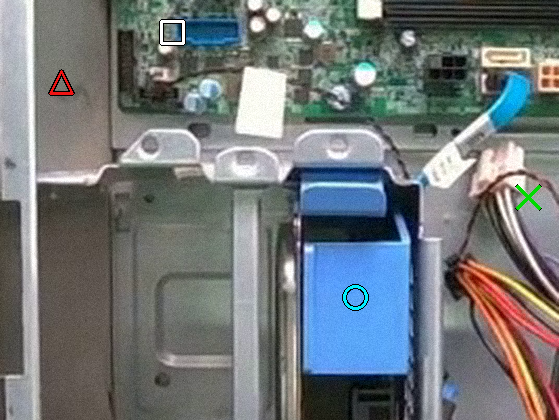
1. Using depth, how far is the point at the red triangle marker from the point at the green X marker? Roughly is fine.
17 centimeters.
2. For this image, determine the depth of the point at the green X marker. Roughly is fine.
31 centimeters.
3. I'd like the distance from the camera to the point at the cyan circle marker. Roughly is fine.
16 centimeters.
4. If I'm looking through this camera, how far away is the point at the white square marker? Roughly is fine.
31 centimeters.
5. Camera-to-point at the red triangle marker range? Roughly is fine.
26 centimeters.
